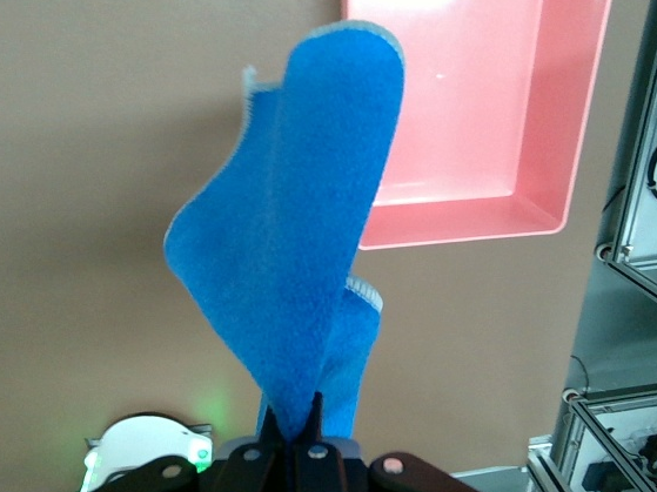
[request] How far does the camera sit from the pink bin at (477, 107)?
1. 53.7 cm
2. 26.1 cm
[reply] 1. 53.7 cm
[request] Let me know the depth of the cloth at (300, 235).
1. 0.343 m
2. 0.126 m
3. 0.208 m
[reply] 2. 0.126 m
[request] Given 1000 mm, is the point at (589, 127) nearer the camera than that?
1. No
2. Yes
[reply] 2. Yes
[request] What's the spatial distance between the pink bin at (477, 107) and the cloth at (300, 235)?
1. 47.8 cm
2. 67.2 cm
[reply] 1. 47.8 cm
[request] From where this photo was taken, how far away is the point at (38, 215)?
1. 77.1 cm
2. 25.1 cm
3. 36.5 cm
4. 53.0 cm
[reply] 4. 53.0 cm
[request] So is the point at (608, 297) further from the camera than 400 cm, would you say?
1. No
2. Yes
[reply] 1. No
